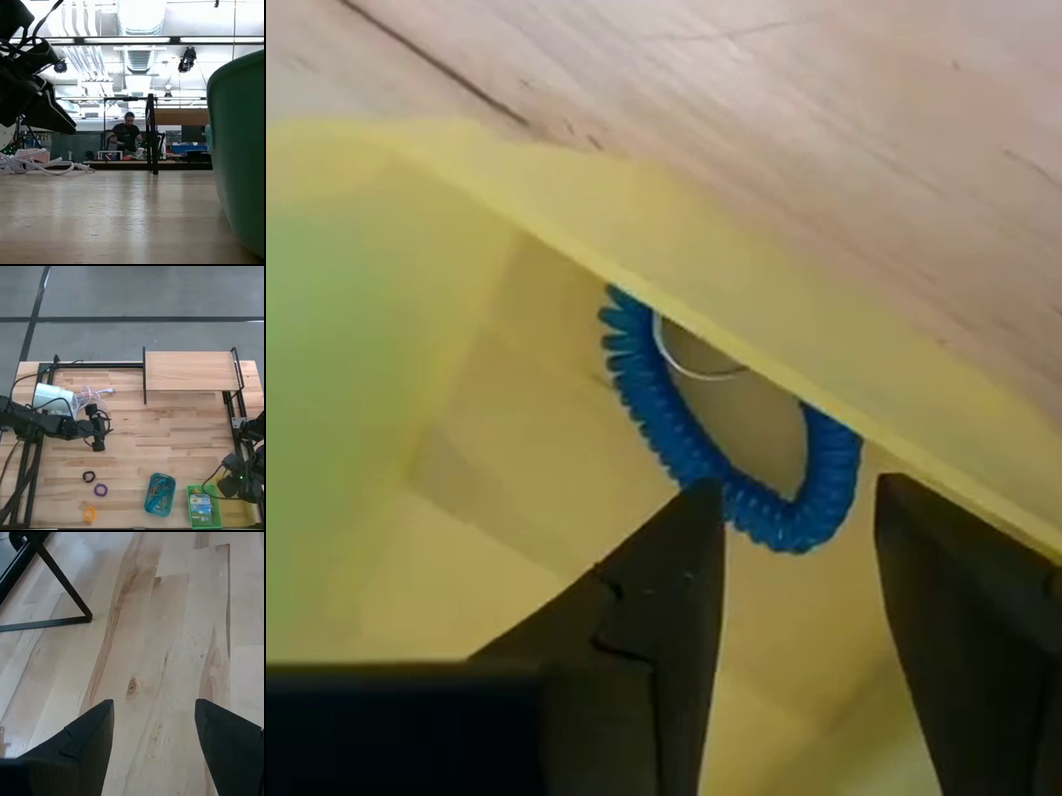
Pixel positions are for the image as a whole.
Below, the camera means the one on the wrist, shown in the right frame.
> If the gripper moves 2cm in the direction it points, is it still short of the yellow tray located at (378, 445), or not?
yes
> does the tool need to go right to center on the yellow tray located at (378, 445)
no
